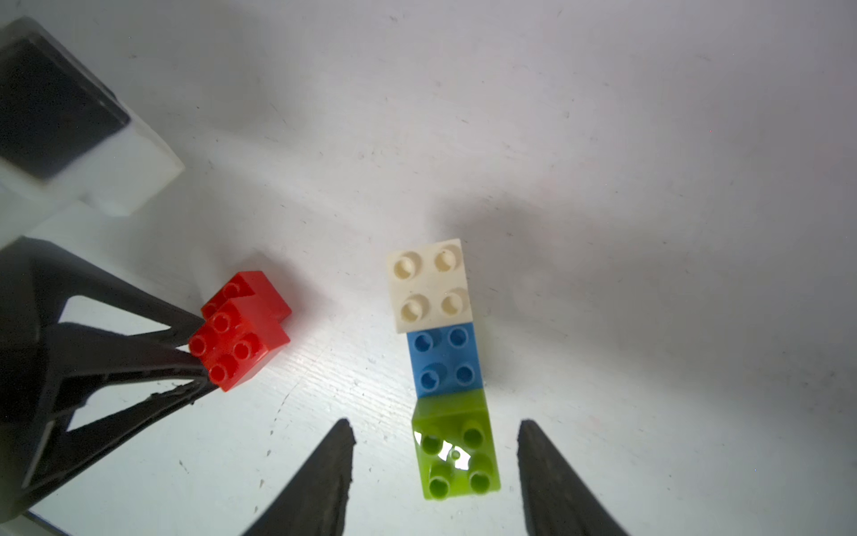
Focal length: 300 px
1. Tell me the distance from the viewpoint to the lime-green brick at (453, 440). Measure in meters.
Somewhere near 0.118 m.
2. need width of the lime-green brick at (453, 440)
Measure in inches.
Something like 1.2 in.
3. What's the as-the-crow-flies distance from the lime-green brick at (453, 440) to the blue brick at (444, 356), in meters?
Roughly 0.032 m in a straight line.
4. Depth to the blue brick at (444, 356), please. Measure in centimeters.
Roughly 13.8 cm from the viewpoint.
